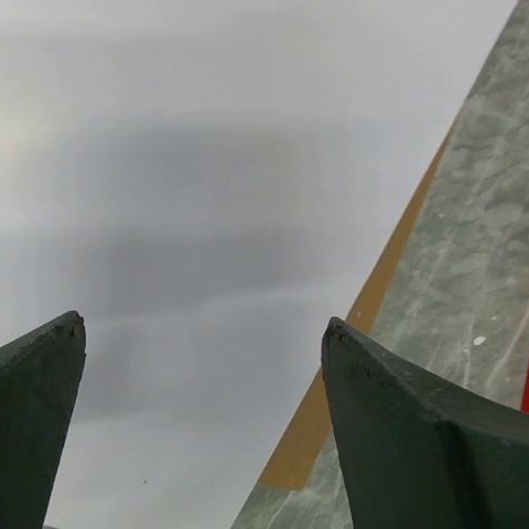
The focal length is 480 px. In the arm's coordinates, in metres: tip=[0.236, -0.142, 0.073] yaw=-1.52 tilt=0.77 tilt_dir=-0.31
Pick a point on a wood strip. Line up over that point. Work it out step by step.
Wood strip: pixel (290, 465)
Where the gripper would land: (162, 284)
Offset right in the image ≈ 0.068 m
Offset up in the image ≈ -0.102 m
Image right, in the arm's axes = (cos(yaw), sin(yaw)) = (cos(-1.52), sin(-1.52)) = (0.051, -0.999)
Image up, in the arm's axes = (-sin(yaw), cos(yaw)) = (0.999, 0.051)
Move = offset right × image right + offset up × image up = 0.068 × (0.051, -0.999) + (-0.102) × (0.999, 0.051) = (-0.098, -0.073) m
New position = tip + move = (0.236, -0.142) + (-0.098, -0.073) = (0.138, -0.215) m
Distance to move = √((-0.098)² + (-0.073)²) = 0.122 m
Lined up to begin with (within 0.02 m)? 0.122 ≥ 0.02, so no
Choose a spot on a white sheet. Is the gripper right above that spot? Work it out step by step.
White sheet: pixel (137, 162)
Where the gripper would land: (162, 284)
Offset right in the image ≈ -0.009 m
Offset up in the image ≈ 0.052 m
Image right, in the arm's axes = (cos(yaw), sin(yaw)) = (cos(-1.52), sin(-1.52)) = (0.051, -0.999)
Image up, in the arm's axes = (-sin(yaw), cos(yaw)) = (0.999, 0.051)
Move = offset right × image right + offset up × image up = -0.009 × (0.051, -0.999) + 0.052 × (0.999, 0.051) = (0.051, 0.012) m
New position = tip + move = (0.236, -0.142) + (0.051, 0.012) = (0.287, -0.130) m
Distance to move = √(0.051² + 0.012²) = 0.052 m
Lined up (within 0.02 m)? 0.052 ≥ 0.02, so no
